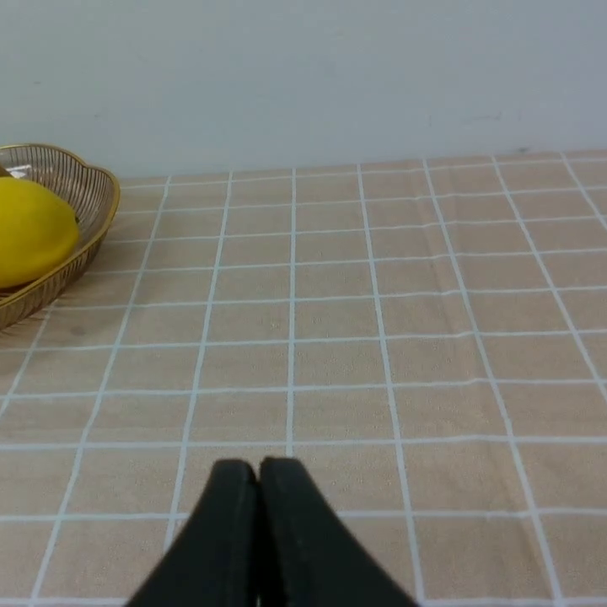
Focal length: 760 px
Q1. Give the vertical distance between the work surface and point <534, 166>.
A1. 0.000 m.

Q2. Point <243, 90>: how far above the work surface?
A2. 0.059 m.

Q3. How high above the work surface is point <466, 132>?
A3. 0.016 m.

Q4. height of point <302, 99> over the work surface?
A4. 0.050 m.

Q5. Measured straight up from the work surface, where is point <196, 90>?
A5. 0.062 m.

